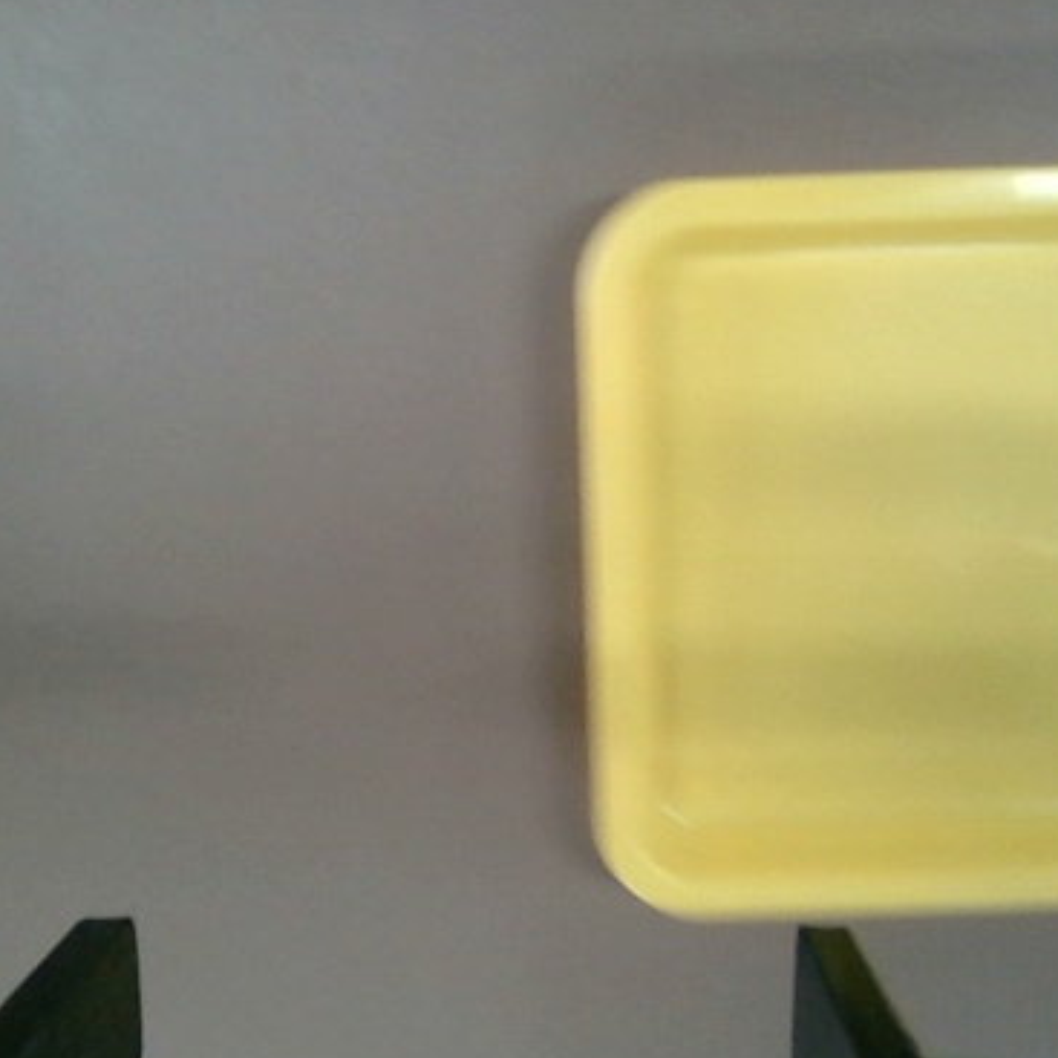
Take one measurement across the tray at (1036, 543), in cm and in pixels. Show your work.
Real span: about 26.9 cm
Opposite edges: (1016, 167), (1045, 910)
Span in pixels = sqrt((1045 - 1016)^2 + (910 - 167)^2) = 744 px
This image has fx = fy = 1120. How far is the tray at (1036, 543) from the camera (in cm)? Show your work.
Depth = focal length * real span / span in pixels = 1120 * 26.9 / 744 = 40.5 cm
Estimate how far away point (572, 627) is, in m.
0.420
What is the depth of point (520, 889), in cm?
44.9
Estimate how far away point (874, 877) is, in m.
0.419
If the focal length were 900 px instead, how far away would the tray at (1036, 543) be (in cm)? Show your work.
Depth = focal length * real span / span in pixels = 900 * 26.9 / 744 = 32.5 cm
